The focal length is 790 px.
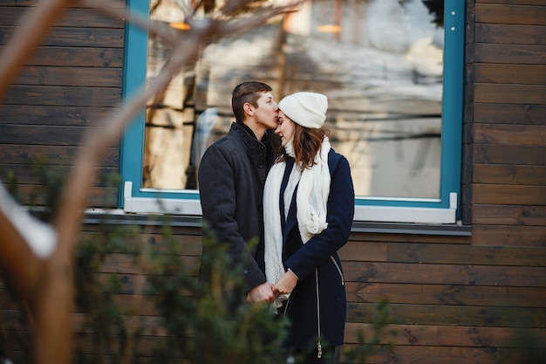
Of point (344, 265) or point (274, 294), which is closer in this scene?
point (274, 294)

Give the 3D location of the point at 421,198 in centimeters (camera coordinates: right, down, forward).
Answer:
(95, 11, 506)

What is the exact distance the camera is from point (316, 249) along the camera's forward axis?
11.4ft

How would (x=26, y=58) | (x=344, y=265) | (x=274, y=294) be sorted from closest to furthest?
(x=26, y=58)
(x=274, y=294)
(x=344, y=265)

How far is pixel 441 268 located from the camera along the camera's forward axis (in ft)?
16.0

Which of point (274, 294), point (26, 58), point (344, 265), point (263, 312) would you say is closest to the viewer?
point (26, 58)

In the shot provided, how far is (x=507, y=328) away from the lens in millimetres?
4883

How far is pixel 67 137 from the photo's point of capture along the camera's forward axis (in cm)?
496

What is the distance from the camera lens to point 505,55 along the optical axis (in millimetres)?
4953

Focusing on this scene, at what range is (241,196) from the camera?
11.9ft

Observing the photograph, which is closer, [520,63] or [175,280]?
[175,280]

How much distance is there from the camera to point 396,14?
5.23 m

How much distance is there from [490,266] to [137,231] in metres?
3.19

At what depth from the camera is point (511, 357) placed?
1.97 m

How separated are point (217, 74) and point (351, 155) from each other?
40.2 inches

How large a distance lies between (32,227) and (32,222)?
6cm

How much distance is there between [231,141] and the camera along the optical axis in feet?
12.2

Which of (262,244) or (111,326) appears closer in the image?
(111,326)

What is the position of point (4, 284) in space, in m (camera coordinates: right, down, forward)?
(-0.72, 0.27, 2.13)

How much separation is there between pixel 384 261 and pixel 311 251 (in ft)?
4.94

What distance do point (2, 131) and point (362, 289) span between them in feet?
8.06

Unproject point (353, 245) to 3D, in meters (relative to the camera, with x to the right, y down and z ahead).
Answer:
(0.50, 0.39, 4.88)

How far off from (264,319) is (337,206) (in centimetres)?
148
